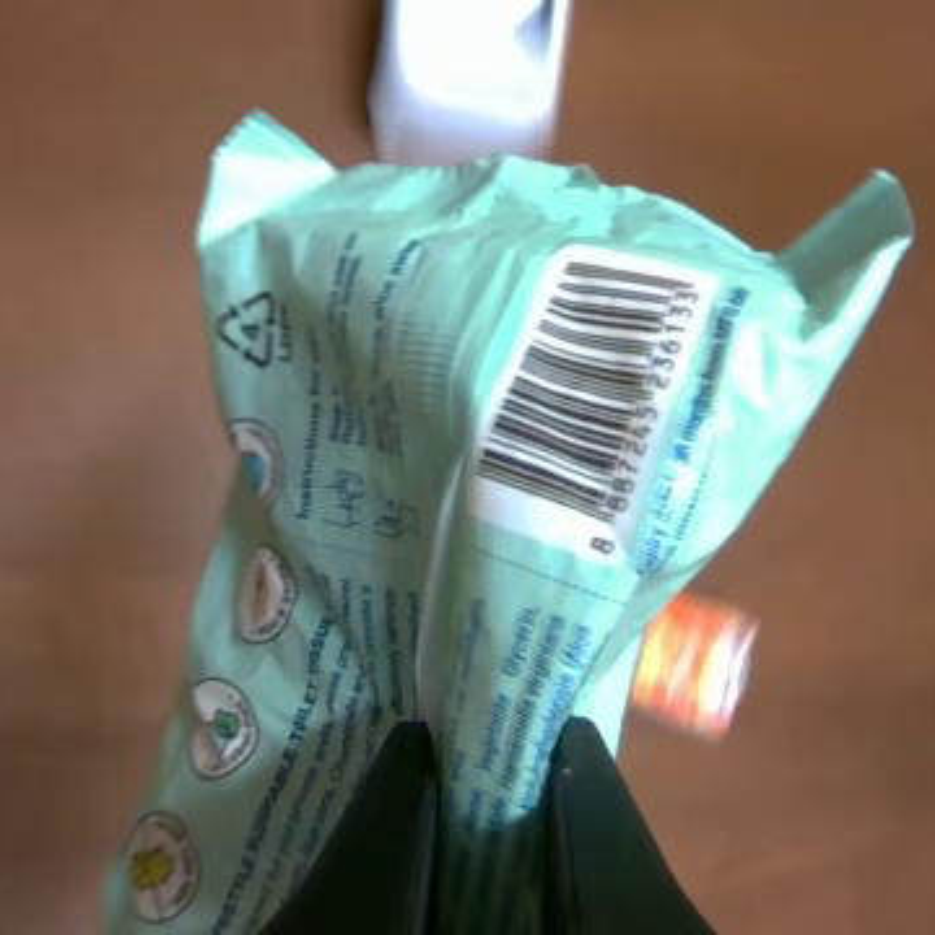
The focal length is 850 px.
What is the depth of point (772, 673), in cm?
47.7
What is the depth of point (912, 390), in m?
0.528
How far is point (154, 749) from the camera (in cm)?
37.8
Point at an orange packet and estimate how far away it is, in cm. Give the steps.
Location: (699, 635)
Edges: (672, 725), (713, 602)
Span in the image = sqrt((713 - 672)**2 + (725 - 602)**2) = 130 px
Actual span ~ 6.9 cm
Depth = focal length * actual span / span in the image = 850 * 6.9 / 130 = 45.1 cm
